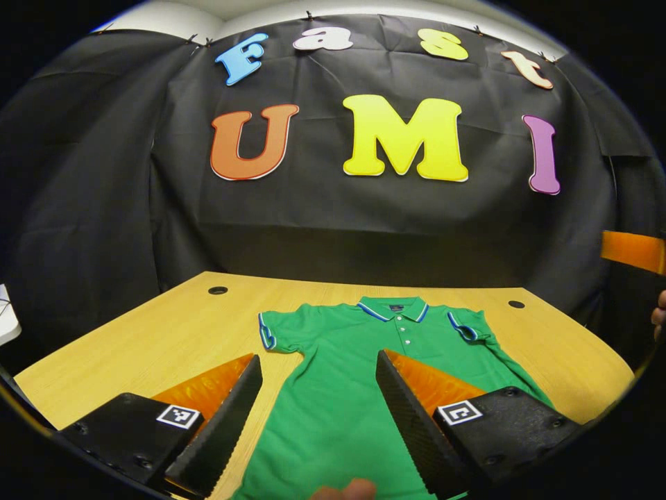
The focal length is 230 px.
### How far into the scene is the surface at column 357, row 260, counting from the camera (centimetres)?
62.8 centimetres.

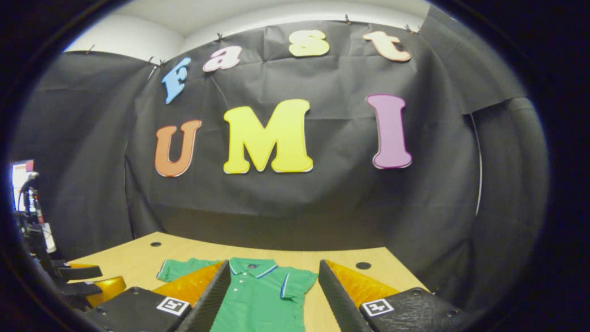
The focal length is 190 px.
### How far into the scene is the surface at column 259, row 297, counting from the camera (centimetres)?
33.3 centimetres.

